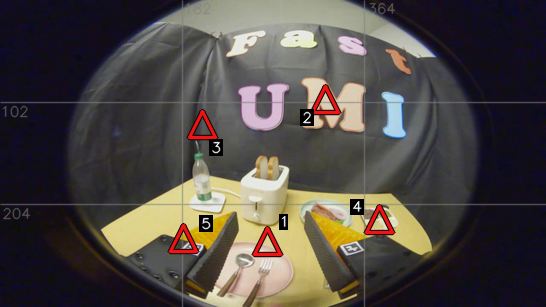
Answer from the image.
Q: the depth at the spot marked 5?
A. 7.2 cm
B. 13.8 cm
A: A
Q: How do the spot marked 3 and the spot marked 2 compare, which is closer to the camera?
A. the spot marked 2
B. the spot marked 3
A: A
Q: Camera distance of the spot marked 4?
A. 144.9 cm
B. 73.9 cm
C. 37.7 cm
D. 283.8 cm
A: C
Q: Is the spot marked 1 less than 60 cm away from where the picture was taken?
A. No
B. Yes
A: B
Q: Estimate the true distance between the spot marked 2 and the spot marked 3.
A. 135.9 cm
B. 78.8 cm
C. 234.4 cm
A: B
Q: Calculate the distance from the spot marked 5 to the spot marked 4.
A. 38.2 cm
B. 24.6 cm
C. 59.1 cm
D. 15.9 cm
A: C
